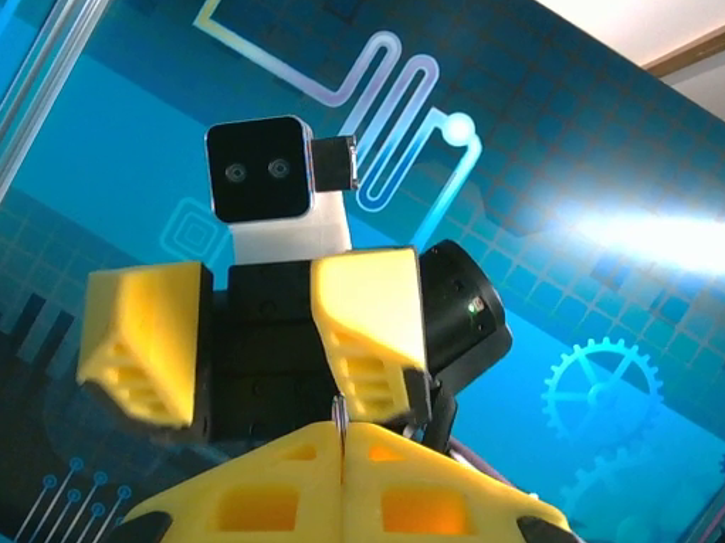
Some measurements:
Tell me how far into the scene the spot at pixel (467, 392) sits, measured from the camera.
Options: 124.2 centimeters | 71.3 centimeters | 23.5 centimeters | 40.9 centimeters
71.3 centimeters
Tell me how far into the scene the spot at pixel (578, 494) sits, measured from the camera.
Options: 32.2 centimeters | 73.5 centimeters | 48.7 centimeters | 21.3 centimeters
73.5 centimeters
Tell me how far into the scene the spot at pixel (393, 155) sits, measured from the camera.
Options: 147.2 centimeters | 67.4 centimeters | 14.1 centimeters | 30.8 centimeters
67.4 centimeters
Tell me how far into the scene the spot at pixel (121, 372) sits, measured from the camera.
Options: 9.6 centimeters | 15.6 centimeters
15.6 centimeters
